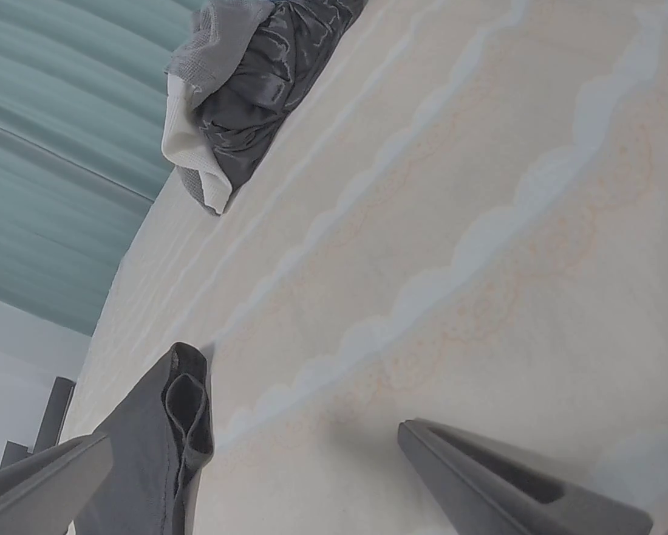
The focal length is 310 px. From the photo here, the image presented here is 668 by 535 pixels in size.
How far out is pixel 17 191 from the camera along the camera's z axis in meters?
1.244

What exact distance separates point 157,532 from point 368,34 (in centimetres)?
40.7

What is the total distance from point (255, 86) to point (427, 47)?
193 millimetres

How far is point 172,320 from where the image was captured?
312 mm

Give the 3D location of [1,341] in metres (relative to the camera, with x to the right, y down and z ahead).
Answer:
(-2.525, 0.578, 1.508)

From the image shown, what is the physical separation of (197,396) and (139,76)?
1.623 meters

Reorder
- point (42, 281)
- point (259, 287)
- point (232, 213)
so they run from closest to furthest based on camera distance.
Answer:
1. point (259, 287)
2. point (232, 213)
3. point (42, 281)

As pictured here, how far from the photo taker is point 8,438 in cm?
128.9

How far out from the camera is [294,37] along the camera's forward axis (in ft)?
0.948

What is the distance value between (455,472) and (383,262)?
83 millimetres

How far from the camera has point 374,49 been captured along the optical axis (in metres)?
0.221

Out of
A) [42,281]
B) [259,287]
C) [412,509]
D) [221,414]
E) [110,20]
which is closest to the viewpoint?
[412,509]

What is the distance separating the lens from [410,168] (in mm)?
144

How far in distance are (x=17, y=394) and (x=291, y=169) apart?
287.5cm

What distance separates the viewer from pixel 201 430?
0.168 meters

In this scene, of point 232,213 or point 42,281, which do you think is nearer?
point 232,213

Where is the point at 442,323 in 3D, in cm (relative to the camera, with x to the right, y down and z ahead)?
(3.6, 1.8, 10.3)

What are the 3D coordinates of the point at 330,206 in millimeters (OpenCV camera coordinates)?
(-1, -35, 180)

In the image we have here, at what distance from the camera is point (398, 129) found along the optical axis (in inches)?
6.36

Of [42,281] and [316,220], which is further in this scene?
[42,281]

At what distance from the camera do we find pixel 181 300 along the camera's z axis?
316 millimetres

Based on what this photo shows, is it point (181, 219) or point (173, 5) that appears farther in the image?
point (173, 5)

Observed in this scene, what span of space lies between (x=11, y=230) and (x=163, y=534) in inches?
94.28
